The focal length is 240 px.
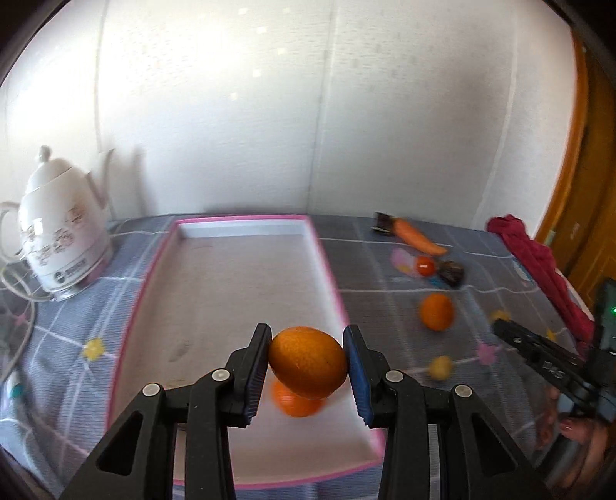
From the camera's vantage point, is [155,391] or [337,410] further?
[337,410]

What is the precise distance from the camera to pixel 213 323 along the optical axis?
0.206 m

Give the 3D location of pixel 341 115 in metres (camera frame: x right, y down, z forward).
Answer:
(0.054, -0.230, 0.301)

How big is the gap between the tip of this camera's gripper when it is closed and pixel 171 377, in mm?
126

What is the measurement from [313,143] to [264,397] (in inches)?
13.35

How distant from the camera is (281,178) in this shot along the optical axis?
0.361m

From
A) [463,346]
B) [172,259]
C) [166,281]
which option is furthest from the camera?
[172,259]

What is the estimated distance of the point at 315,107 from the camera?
0.291 m

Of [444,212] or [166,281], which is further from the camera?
[444,212]

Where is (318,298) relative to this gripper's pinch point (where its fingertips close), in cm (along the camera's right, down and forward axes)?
(1.4, -0.2, 11.4)

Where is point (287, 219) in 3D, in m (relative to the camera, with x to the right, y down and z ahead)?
(-0.025, -0.066, 0.317)

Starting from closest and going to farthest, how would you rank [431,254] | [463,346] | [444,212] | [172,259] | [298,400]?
1. [298,400]
2. [463,346]
3. [172,259]
4. [431,254]
5. [444,212]

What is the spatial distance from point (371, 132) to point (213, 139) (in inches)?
9.69

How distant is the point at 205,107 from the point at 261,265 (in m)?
0.254

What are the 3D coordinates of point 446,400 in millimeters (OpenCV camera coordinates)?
(49, 47, 62)

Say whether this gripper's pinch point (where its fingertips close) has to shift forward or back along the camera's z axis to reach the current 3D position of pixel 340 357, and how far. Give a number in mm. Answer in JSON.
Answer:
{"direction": "back", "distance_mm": 30}

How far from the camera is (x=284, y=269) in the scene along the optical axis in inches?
10.85

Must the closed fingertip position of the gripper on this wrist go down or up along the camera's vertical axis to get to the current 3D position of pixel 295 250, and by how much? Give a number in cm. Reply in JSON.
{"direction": "up", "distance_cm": 5.7}

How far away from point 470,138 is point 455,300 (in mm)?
323

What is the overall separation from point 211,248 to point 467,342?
1.103 ft

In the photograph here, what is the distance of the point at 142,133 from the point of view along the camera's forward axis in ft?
0.874

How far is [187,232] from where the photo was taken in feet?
0.983

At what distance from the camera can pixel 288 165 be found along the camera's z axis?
0.349 metres

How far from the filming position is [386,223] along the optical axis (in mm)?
346

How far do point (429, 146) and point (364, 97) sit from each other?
0.149 meters

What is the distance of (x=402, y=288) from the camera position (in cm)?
27.2

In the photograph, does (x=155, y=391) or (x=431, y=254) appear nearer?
(x=155, y=391)
